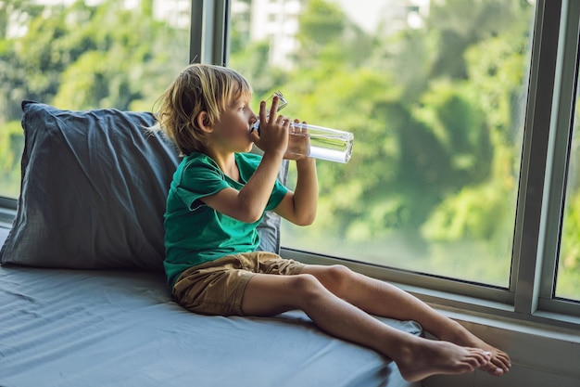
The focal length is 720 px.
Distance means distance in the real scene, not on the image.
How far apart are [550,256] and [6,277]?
1.32m

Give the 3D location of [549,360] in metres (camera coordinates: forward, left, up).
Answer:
(1.63, -0.59, -0.38)

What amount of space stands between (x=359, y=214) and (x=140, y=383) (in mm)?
937

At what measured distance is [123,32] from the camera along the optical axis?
233cm

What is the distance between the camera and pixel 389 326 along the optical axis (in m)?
1.50

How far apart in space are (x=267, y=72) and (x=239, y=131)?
0.44 meters

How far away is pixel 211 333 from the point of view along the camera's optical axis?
1.43 meters

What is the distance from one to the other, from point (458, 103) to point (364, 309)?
576 millimetres

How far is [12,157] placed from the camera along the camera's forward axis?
2.64 metres

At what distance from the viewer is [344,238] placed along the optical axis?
201 cm

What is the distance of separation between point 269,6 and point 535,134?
0.84 m

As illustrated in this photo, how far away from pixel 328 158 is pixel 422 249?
37 centimetres

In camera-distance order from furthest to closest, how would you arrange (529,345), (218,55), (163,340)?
(218,55), (529,345), (163,340)

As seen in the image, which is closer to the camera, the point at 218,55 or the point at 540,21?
the point at 540,21

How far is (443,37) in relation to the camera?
180cm

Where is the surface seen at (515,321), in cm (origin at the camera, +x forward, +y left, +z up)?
(172, -54, -31)

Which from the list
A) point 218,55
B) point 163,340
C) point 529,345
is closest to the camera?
point 163,340

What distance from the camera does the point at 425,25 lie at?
1816 mm

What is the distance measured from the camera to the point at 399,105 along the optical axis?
1.87 m

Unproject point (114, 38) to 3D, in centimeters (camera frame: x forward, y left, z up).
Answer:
(235, 58, 51)

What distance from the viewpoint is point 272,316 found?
1558mm

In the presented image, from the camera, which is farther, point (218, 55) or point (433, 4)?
point (218, 55)
